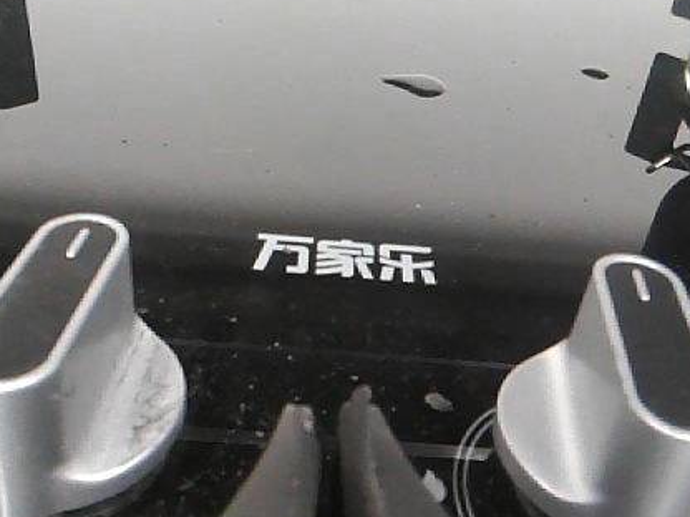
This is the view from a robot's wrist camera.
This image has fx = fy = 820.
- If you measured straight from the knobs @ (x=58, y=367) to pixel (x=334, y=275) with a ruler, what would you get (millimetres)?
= 97
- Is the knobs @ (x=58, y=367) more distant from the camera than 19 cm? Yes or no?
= no
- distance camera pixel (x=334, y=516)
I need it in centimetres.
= 10.9
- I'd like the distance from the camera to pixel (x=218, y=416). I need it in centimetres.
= 16.9
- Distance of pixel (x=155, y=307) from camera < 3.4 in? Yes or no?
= no
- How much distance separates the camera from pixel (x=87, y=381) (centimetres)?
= 13.4
